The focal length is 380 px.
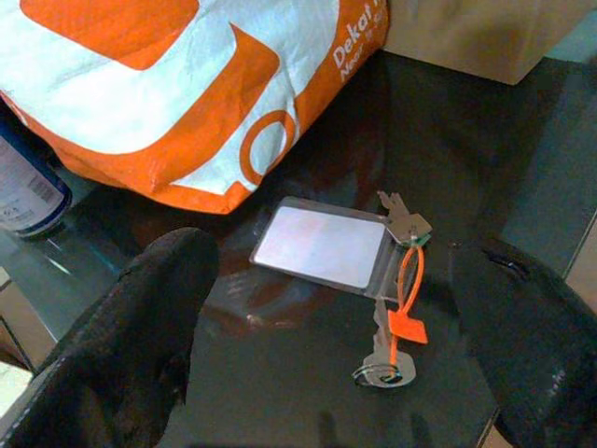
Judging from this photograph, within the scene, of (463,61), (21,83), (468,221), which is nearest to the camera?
(21,83)

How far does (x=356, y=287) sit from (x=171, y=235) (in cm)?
17.4

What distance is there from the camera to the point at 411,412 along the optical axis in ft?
0.659

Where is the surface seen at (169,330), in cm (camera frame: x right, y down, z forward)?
(-2.5, 2.0, 7.2)

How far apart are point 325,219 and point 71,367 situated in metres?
0.231

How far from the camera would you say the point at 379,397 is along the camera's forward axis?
8.17 inches

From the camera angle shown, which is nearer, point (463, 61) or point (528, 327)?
point (528, 327)

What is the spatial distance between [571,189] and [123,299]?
29.0cm

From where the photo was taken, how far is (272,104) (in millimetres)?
268

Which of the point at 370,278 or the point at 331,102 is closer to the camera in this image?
the point at 370,278

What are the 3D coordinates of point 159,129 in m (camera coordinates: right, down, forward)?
(-0.087, -0.058, 0.231)

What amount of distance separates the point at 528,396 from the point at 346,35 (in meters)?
0.296

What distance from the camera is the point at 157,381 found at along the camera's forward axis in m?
0.068

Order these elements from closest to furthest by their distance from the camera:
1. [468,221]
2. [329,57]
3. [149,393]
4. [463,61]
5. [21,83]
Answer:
1. [149,393]
2. [21,83]
3. [468,221]
4. [329,57]
5. [463,61]

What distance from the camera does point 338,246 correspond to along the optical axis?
0.862ft

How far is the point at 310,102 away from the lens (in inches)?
11.79

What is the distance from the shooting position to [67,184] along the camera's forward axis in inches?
14.72

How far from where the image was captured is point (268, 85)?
0.258 metres

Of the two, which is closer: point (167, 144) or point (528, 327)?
point (528, 327)

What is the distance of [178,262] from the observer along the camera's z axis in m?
0.078

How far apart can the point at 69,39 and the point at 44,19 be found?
0.012 metres

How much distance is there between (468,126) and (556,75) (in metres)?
0.095

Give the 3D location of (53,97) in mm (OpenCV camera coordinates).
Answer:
(-137, -70, 209)
